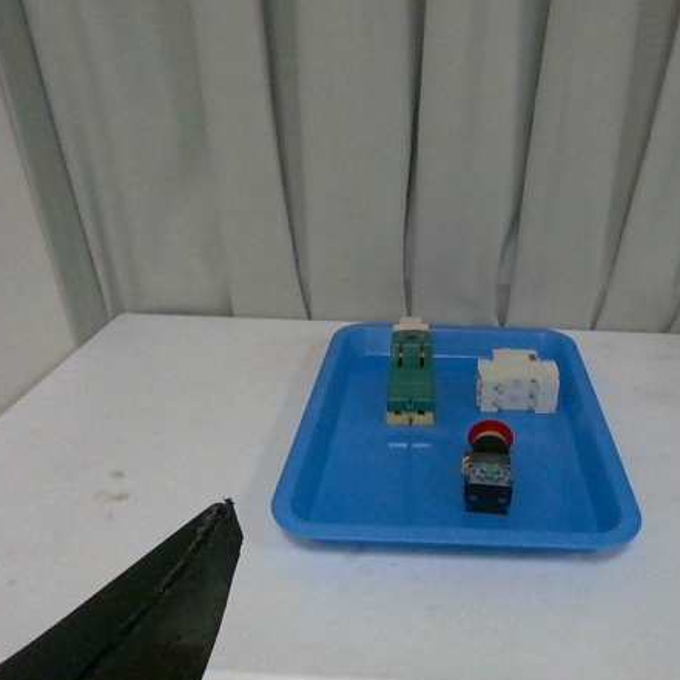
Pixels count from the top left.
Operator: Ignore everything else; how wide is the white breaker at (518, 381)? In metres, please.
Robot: Close to 0.076 metres.
